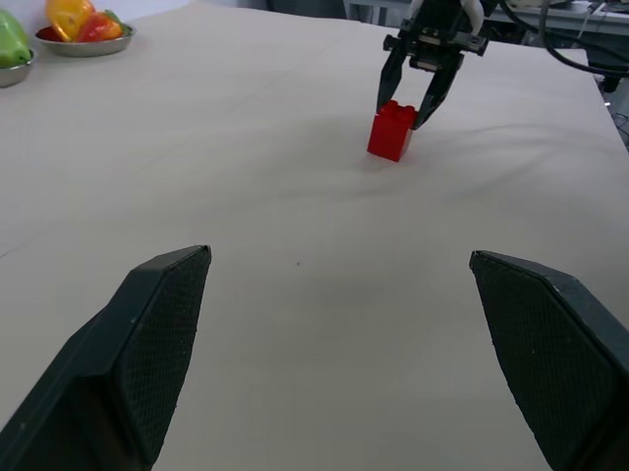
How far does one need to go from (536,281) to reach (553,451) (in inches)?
1.20

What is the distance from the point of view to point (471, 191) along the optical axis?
315mm

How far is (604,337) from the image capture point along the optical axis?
6.1 cm

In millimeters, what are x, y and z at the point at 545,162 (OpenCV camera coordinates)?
(218, -71, 361)

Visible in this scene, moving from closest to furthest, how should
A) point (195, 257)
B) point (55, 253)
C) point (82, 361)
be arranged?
point (82, 361)
point (195, 257)
point (55, 253)

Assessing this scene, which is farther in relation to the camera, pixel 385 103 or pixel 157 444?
pixel 385 103

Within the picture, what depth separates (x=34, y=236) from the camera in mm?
267

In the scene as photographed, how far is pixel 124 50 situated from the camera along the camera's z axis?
603 mm

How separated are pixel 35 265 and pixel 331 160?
0.235m

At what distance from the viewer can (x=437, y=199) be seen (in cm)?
30.6

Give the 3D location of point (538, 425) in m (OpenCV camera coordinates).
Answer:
(0.042, 0.035, 0.071)

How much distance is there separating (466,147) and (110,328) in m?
0.373

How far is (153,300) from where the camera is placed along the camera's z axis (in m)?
0.068

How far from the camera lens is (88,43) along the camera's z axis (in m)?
0.557

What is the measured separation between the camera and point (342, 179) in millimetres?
324

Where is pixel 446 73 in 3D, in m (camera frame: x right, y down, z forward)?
(0.115, -0.143, 0.333)

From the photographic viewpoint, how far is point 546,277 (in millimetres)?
75

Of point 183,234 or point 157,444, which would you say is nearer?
point 157,444

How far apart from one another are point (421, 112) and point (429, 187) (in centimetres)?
7.5

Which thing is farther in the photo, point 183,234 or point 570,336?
point 183,234

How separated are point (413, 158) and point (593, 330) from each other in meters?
0.306

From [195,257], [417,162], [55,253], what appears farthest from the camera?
[417,162]

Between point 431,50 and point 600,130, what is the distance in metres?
0.247
